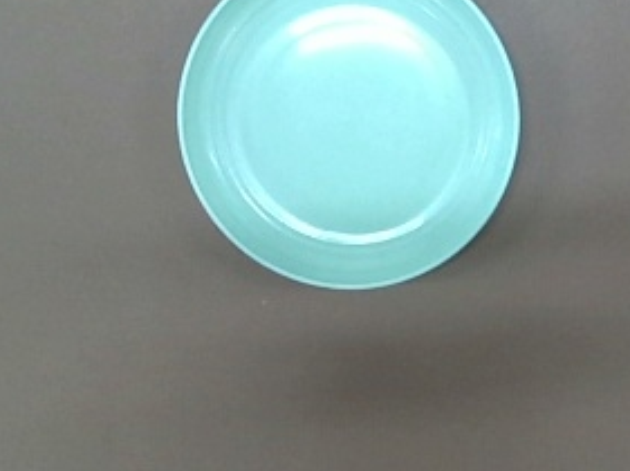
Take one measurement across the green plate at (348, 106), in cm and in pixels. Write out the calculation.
Actual size ~ 19.8 cm
Opposite edges: (178, 117), (519, 117)
Size in pixels = 519 - 178 = 341 px
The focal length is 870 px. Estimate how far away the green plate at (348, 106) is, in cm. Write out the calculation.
Distance from the camera = focal length * actual size / size in pixels = 870 * 19.8 / 341 = 50.5 cm
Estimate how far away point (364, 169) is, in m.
0.524
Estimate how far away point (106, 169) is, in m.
0.537
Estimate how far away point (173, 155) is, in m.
0.534
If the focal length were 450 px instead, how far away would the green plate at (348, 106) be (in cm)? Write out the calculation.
Distance from the camera = focal length * actual size / size in pixels = 450 * 19.8 / 341 = 26.1 cm
